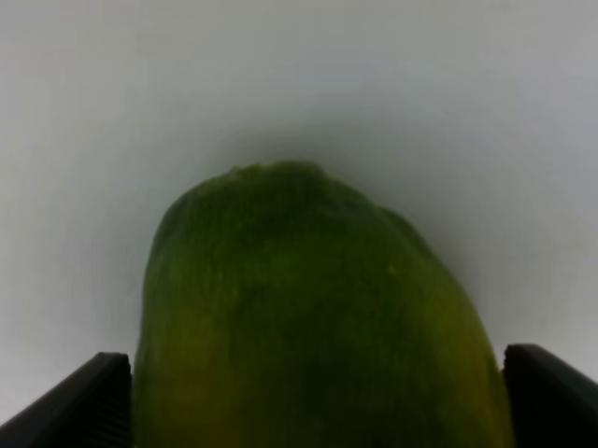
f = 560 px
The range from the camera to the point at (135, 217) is 11.4cm.
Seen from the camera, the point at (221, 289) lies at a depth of 9.1cm.
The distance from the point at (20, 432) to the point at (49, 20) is 7.0cm.
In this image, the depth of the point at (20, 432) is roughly 8.6cm.
